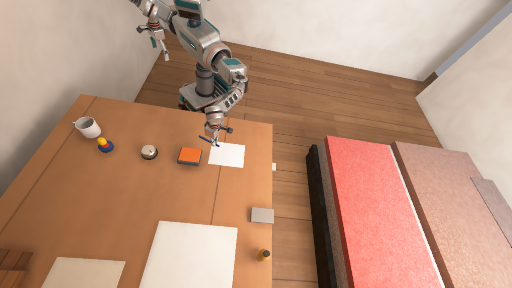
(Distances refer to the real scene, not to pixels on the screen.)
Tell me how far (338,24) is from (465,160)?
8.149 ft

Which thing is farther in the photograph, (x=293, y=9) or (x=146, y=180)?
(x=293, y=9)

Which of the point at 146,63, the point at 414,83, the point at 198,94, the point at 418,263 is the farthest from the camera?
the point at 414,83

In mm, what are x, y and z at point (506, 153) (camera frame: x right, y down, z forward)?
(2880, 109, 2318)

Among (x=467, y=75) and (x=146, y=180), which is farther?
(x=467, y=75)

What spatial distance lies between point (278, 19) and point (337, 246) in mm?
3190

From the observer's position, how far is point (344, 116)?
299.9 cm

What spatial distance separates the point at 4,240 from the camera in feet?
2.880

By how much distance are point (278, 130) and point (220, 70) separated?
1433 mm

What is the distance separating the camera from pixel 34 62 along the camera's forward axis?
3.986 feet

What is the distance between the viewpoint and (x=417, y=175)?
74.11 inches

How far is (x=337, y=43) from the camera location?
3431 millimetres

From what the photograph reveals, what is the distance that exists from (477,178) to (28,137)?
369.3 cm

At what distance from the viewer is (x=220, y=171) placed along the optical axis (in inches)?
48.71

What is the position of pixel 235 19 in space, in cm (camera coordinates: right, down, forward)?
(-32.5, -197.2, 319.5)

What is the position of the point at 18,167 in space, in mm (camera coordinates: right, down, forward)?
(-1425, 141, 1210)

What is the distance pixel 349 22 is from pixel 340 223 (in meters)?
3.085

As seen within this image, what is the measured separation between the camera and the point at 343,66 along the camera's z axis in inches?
147.55

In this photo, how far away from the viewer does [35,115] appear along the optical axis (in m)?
1.268

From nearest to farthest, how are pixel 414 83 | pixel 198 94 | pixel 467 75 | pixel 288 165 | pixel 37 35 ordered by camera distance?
pixel 37 35 < pixel 198 94 < pixel 288 165 < pixel 467 75 < pixel 414 83

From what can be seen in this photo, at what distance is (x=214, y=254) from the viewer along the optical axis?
986mm

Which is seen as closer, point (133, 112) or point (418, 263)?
point (133, 112)

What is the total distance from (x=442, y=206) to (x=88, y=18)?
329.7 centimetres
